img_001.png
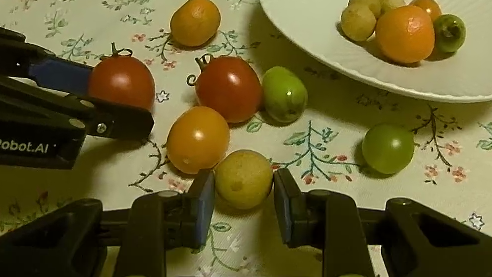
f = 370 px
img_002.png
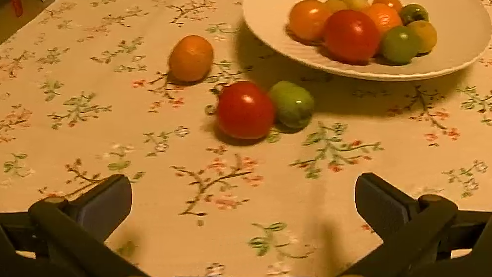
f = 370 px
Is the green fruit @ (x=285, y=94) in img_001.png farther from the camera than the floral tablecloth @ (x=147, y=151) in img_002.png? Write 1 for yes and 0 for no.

0

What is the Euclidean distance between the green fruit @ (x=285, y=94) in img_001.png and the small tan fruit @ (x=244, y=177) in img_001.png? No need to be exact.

Approx. 7 centimetres.

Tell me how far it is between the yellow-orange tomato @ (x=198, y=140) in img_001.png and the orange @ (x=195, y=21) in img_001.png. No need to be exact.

Approx. 11 centimetres.

